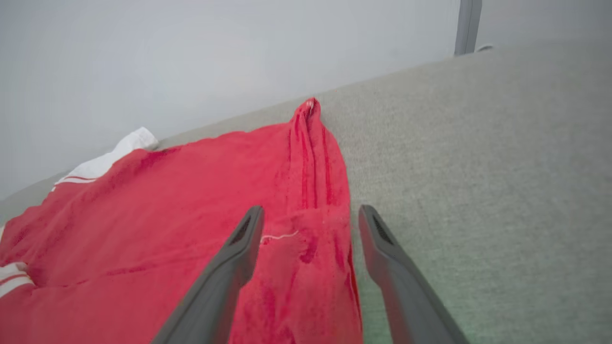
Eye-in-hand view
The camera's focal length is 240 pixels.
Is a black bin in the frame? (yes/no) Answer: No.
